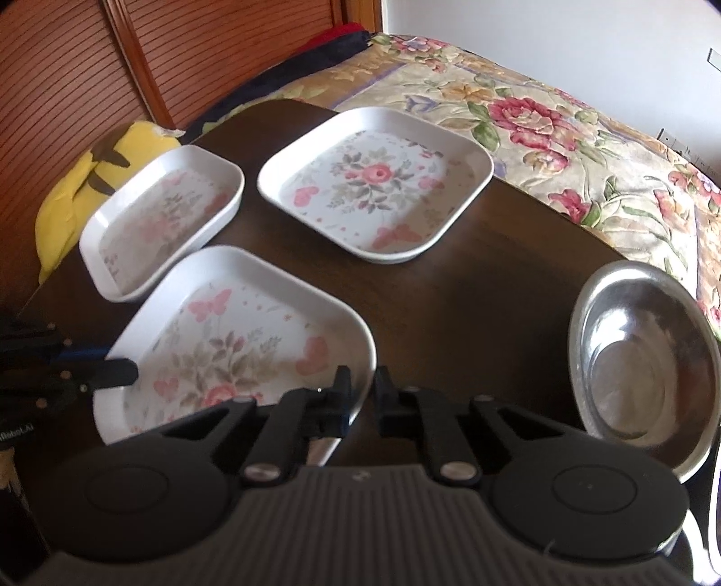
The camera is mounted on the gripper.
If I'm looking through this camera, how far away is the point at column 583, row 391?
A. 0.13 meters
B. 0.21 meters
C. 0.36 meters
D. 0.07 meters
A. 0.13 meters
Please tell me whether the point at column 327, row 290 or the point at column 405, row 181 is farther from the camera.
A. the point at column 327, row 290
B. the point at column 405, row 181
B. the point at column 405, row 181
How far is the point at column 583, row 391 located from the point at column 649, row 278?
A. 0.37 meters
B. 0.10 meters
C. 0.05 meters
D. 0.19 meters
B. 0.10 meters
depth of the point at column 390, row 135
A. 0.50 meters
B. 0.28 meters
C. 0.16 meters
B. 0.28 meters
